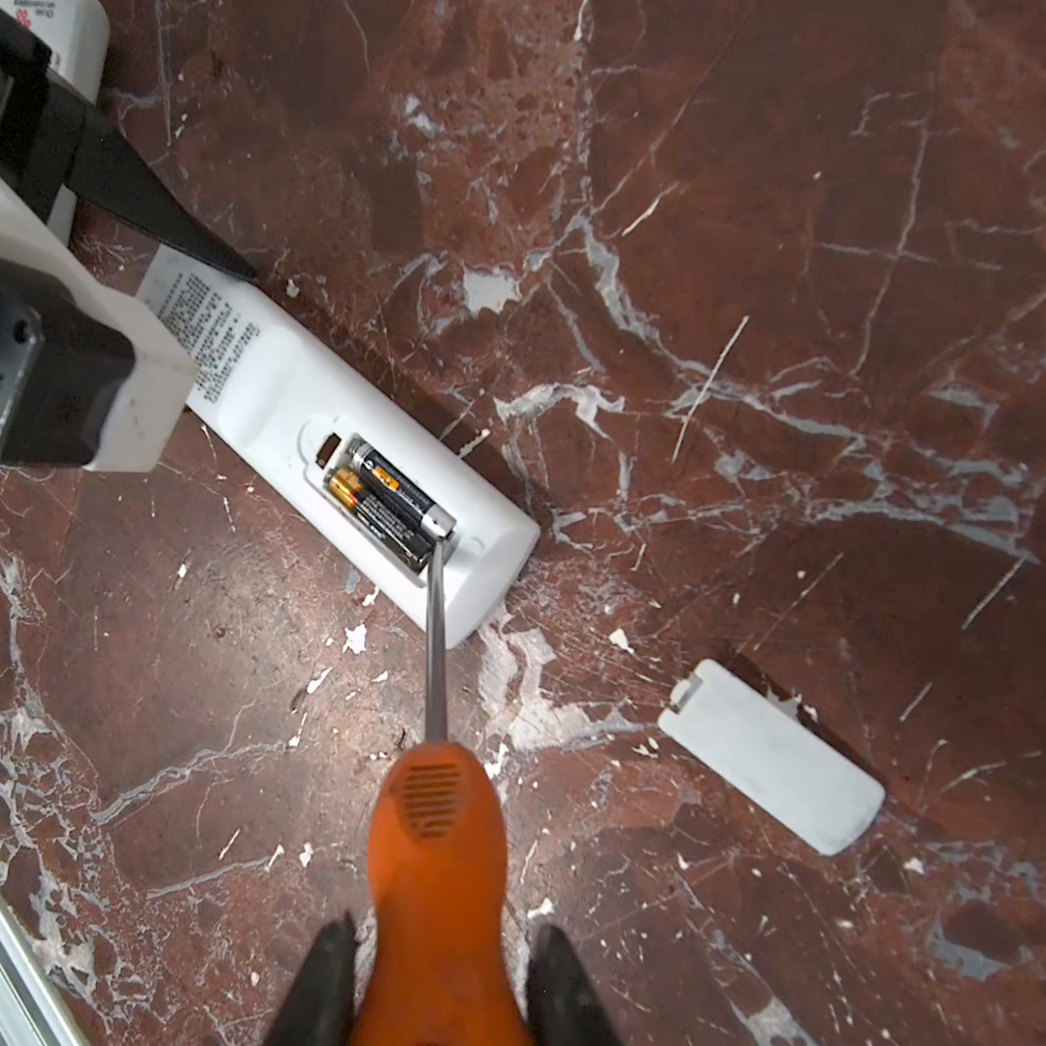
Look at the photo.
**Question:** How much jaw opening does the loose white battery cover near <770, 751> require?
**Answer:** 2.5cm

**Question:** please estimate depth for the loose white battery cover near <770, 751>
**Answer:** 19.1cm

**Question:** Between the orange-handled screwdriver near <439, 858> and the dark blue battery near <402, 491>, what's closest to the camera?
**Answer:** the orange-handled screwdriver

